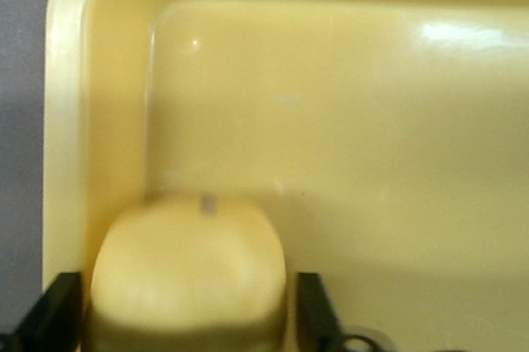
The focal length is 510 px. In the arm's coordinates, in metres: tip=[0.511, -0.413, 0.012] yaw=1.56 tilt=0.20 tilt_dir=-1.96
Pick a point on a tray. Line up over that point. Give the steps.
Tray: pixel (385, 94)
Going straight down, the gripper lands at: (189, 316)
Error right in the picture ≈ 0.065 m
Error up in the picture ≈ 0.072 m
Picture right, in the arm's axes = (cos(yaw), sin(yaw)) = (cos(1.56), sin(1.56)) = (0.011, 1.000)
Picture up, in the arm's axes = (-sin(yaw), cos(yaw)) = (-1.000, 0.011)
Move = error right × picture right + error up × picture up = 0.065 × (0.011, 1.000) + 0.072 × (-1.000, 0.011) = (-0.071, 0.066) m
Target = tip + move = (0.511, -0.413) + (-0.071, 0.066) = (0.440, -0.347) m
Distance to move = √((-0.071)² + 0.066²) = 0.097 m
Lined up to begin with (within 0.02 m)? 0.097 ≥ 0.02, so no
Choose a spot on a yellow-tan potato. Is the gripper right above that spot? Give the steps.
Yellow-tan potato: pixel (187, 259)
Going straight down, the gripper lands at: (189, 316)
Error right in the picture ≈ 0.006 m
Error up in the picture ≈ 0.025 m
Picture right, in the arm's axes = (cos(yaw), sin(yaw)) = (cos(1.56), sin(1.56)) = (0.011, 1.000)
Picture up, in the arm's axes = (-sin(yaw), cos(yaw)) = (-1.000, 0.011)
Move = error right × picture right + error up × picture up = 0.006 × (0.011, 1.000) + 0.025 × (-1.000, 0.011) = (-0.025, 0.006) m
Target = tip + move = (0.511, -0.413) + (-0.025, 0.006) = (0.486, -0.407) m
Distance to move = √((-0.025)² + 0.006²) = 0.026 m
Lined up (within 0.02 m)? 0.026 ≥ 0.02, so no
